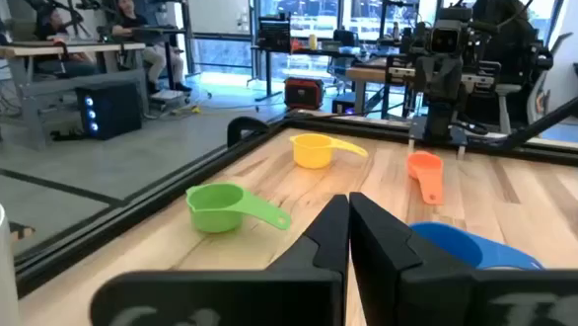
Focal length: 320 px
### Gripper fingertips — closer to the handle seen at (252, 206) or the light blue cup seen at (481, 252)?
The light blue cup.

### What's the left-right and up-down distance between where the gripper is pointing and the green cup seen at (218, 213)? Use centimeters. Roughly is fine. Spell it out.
Left thirteen centimetres, down fifteen centimetres.

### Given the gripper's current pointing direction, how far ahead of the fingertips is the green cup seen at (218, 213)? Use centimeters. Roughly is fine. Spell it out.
Twenty-four centimetres.

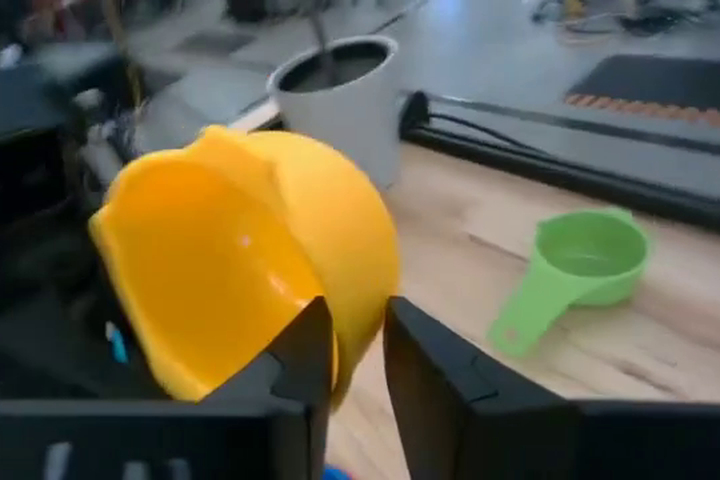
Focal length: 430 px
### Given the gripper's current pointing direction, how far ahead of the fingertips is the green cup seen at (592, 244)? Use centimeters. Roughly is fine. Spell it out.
Twenty-two centimetres.

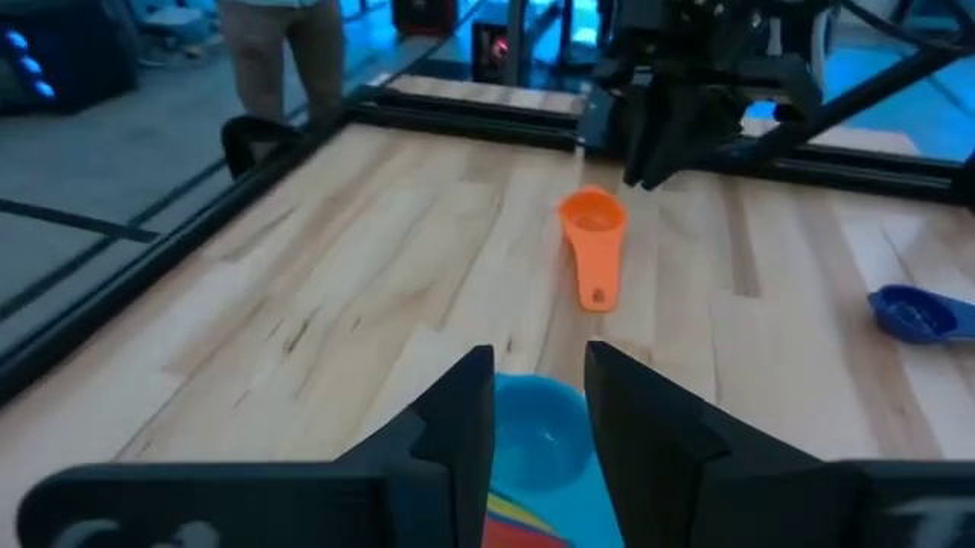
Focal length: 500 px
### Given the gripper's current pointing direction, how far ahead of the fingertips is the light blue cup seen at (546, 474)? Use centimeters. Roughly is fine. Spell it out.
Nine centimetres.

